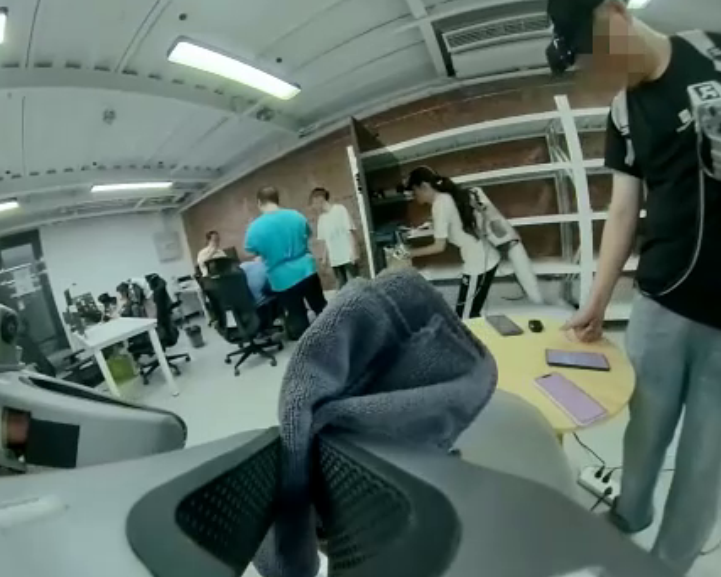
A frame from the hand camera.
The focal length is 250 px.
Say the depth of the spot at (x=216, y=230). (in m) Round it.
Approximately 4.50 m

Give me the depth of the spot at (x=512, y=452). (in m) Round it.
Approximately 0.37 m

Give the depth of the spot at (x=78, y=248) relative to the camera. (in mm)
Approximately 2854 mm

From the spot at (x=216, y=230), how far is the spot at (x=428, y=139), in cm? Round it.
Approximately 417 cm

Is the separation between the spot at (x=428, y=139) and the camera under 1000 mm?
No

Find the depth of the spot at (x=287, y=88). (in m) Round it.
Approximately 1.84 m

